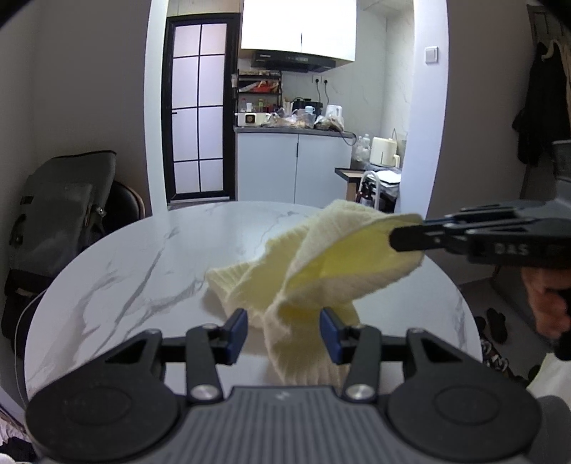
- Do you have the towel in sight?
- Yep
- Of the point at 334,270 and the point at 200,130, which one is farther from the camera?
- The point at 200,130
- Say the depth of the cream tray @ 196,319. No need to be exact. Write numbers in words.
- No cream tray visible
